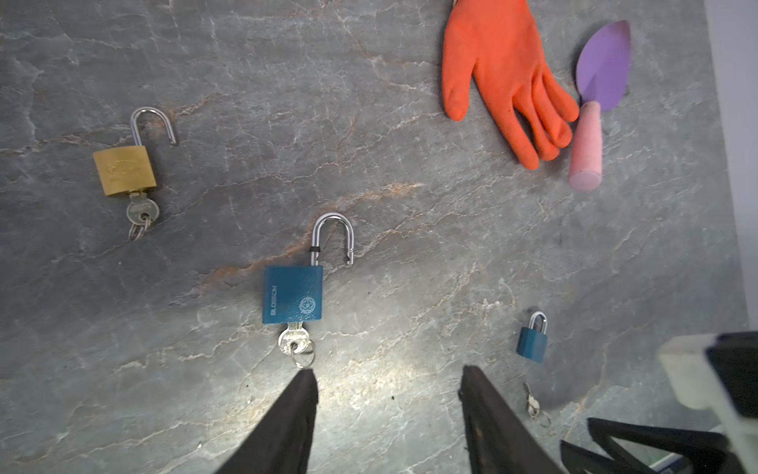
Question: In a Cartesian frame with y pointing up over the image, would subtracting the y of the large blue padlock at x=292, y=294 from the y of the brass padlock at x=124, y=170 give a negative or positive number?
Answer: Positive.

Question: Sliding the brass padlock at x=124, y=170 toward the large blue padlock at x=292, y=294? Push it left or right, as the camera sees it?
Answer: Right.

Question: Would shifting the gripper slightly leftward, as seen by the camera, bring it nearer to the brass padlock at x=124, y=170?
Answer: Yes.

Question: Shifting the gripper to the camera's left: is that moving closer to the large blue padlock at x=292, y=294?
Answer: Yes.

